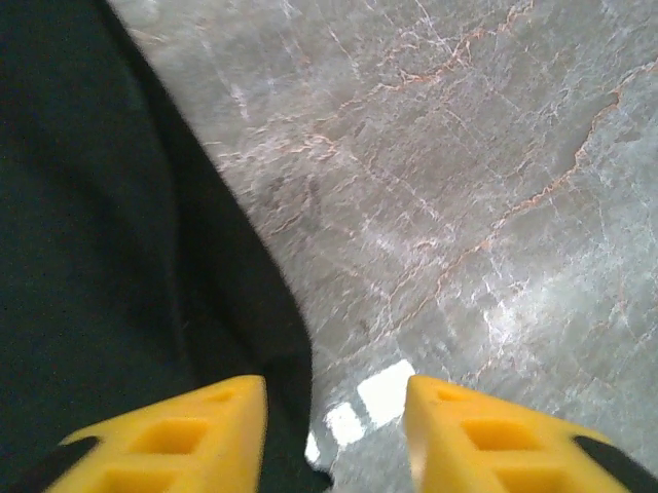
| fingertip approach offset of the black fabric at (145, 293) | 4.5 cm |
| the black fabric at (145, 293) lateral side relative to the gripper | left |
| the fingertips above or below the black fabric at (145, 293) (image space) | below |
